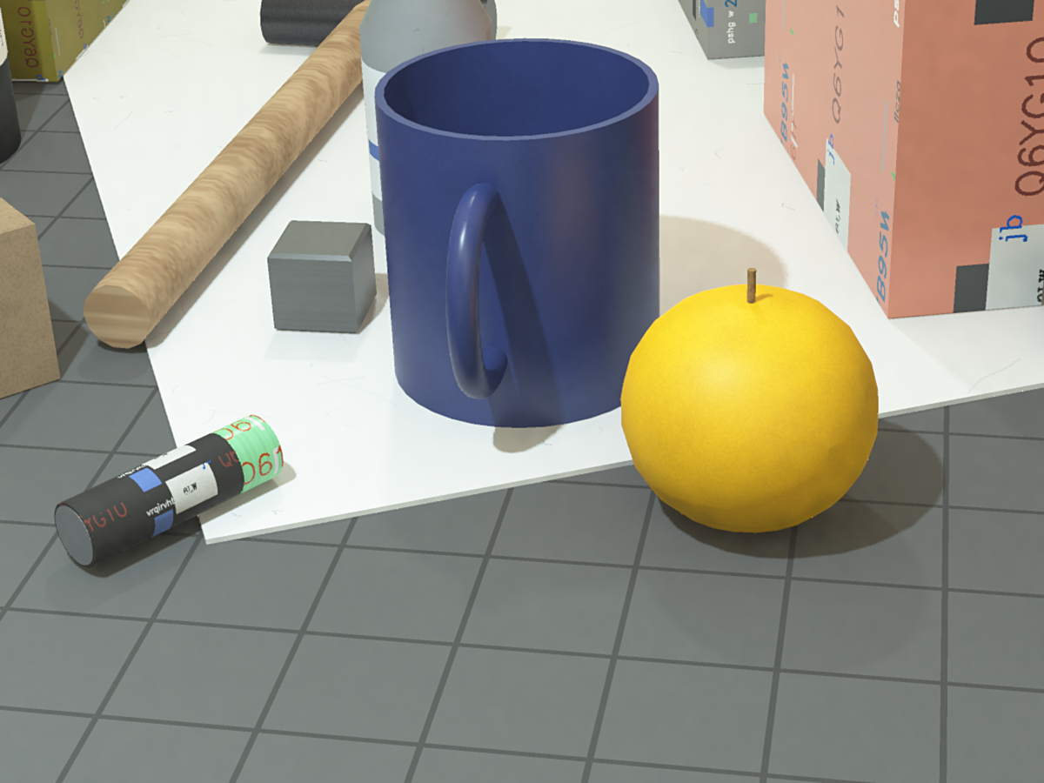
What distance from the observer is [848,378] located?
1.927 ft

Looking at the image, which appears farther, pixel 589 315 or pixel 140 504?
pixel 589 315

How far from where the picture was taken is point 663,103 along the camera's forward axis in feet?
3.017

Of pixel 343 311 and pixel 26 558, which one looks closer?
pixel 26 558

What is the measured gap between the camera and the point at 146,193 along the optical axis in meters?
0.853

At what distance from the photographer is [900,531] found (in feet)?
2.022

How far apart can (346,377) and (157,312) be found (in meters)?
0.074

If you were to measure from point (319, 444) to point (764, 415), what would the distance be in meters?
0.162

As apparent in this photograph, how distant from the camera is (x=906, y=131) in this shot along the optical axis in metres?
0.697

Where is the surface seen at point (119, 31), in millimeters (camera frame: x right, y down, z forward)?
(-199, -178, 1031)

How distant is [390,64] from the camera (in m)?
0.767

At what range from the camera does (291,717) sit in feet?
1.800

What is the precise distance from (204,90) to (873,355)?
0.384 meters

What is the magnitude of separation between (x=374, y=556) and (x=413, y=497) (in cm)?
3.1

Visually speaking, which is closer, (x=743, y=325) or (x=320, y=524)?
(x=743, y=325)

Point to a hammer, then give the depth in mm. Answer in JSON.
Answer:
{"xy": [237, 169], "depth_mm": 810}

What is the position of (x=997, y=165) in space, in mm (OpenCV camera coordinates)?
(162, -77, 707)

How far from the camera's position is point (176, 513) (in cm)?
61.9

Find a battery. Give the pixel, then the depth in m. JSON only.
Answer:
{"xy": [168, 491], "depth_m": 0.616}
